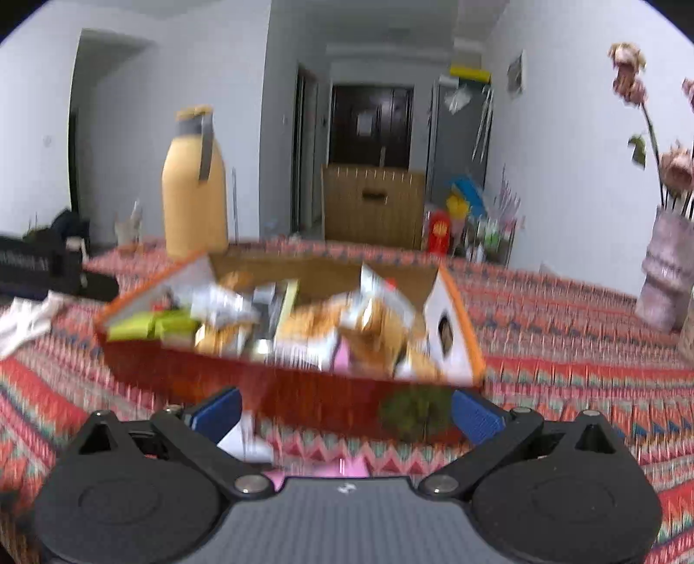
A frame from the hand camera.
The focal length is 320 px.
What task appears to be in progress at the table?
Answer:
Picking or sorting packaged items
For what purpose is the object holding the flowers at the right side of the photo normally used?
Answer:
Holding and displaying flowers
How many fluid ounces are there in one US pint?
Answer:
There are 16 US fluid ounces in one US pint.
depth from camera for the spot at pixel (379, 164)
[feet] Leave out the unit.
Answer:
14.4
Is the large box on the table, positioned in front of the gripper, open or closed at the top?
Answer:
Open at the top
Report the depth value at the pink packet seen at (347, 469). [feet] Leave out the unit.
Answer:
0.6
